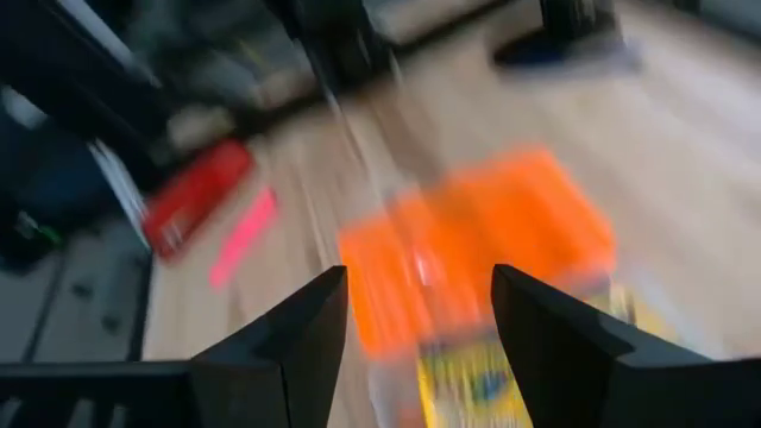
If you had to nudge the lid at (476,233) into the gripper's reach, which direction, right or left, in the camera frame would you nudge it?
A. right
B. left
=> B. left
Which gripper side, right or left, should face away from the lid at (476,233) for a sideways push, as the camera sees it?
A. left
B. right
=> A. left
